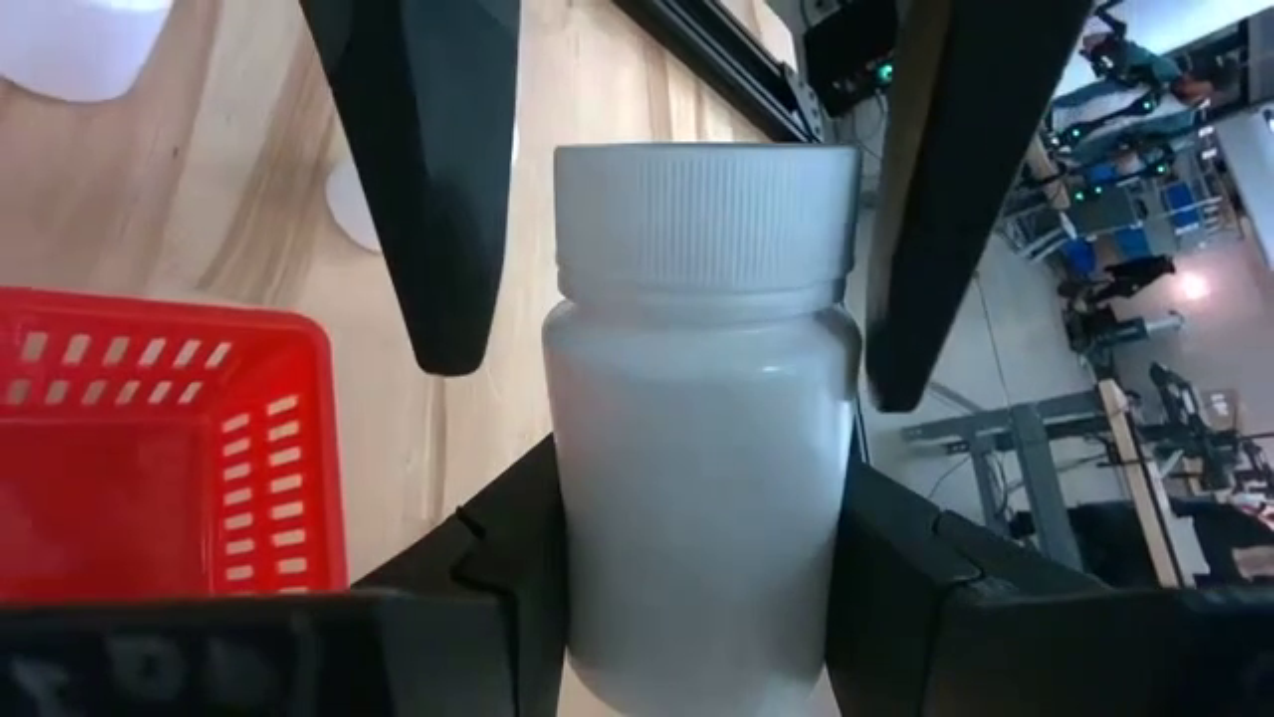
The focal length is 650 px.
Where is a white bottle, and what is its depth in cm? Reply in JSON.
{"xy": [701, 335], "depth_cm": 6.8}
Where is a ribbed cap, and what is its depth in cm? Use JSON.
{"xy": [719, 218], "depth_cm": 6.5}
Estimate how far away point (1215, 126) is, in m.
3.721
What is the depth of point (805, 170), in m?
0.066
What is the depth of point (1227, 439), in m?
2.489
